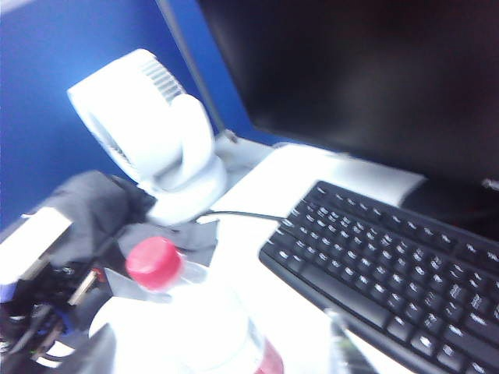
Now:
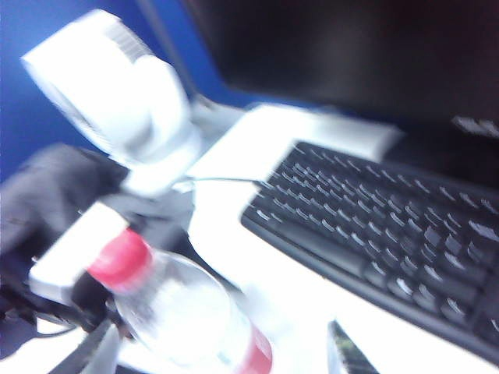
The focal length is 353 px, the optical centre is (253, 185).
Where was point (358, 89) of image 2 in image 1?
[386, 142]
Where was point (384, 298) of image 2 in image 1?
[406, 355]
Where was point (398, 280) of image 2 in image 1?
[423, 338]
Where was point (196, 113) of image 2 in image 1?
[223, 148]
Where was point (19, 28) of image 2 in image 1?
[66, 62]
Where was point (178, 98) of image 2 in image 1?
[207, 134]
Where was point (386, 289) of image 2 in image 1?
[408, 343]
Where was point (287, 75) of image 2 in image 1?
[316, 122]
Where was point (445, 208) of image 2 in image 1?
[472, 266]
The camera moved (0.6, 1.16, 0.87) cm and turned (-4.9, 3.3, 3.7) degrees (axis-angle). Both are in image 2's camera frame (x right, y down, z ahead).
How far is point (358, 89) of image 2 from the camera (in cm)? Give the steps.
Match in image 1: (386, 142)
Lens distortion: small
With the camera's turn undone = (386, 142) rotated by (4.9, -3.3, -3.7) degrees = (361, 104)
Disparity in y = 104 - 89 = 15 px
Pixels from centre = 104 - 185 = -81 px
Depth = (focal length * move down - pixels from centre * move ahead) / disparity = (353 * 1.16 - (-81) * 0.87) / 15 = (409.48 - (-70.47)) / 15 = 479.95 / 15 = 32.0 cm
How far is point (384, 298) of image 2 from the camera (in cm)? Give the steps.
Match in image 1: (406, 355)
Lens distortion: small
With the camera's turn undone = (406, 355) rotated by (4.9, -3.3, -3.7) degrees = (387, 307)
Disparity in y = 307 - 298 = 9 px, too small to triangulate
Depth: about 33.8 cm
